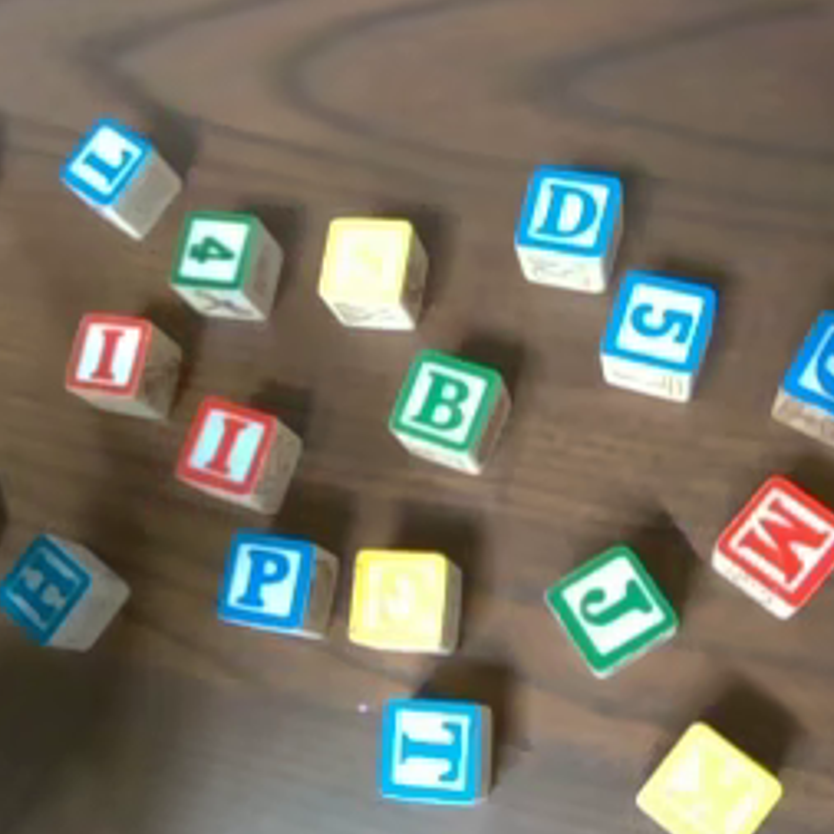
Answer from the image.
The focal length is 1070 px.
[request] In a NumPy image array indexed as img[row, col] with row 0 at the top, is the row index of the yellow cube located at (710,792) smaller than that of the block located at (786,545)?
A) no B) yes
[reply] A
[request] To tow the block located at (786,545) further from the centre of the photo, which side of it should the rope be tied to, left or right?
A) right B) left
[reply] A
